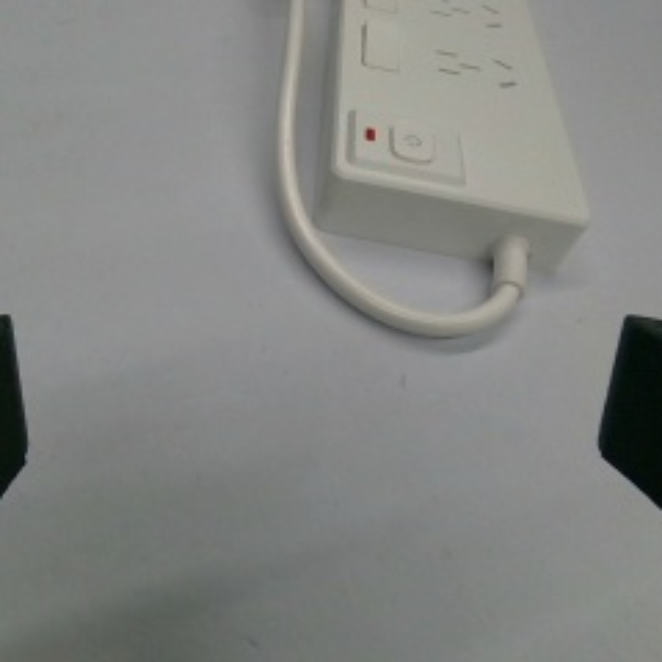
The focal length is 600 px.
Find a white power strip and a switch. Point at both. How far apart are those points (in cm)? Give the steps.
White power strip: pixel (450, 172), depth ~ 18.8 cm
Switch: pixel (382, 34), depth ~ 23.2 cm
Difference in the image plane ~ 6.7 cm
Depth difference = 23.2 - 18.8 = 4.4 cm
Distance = sqrt(difference in the image plane**2 + depth difference**2) = sqrt(6.7**2 + 4.4**2) = 8.0 cm
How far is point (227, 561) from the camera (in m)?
0.137
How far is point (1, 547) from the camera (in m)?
0.131
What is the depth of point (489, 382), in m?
0.177
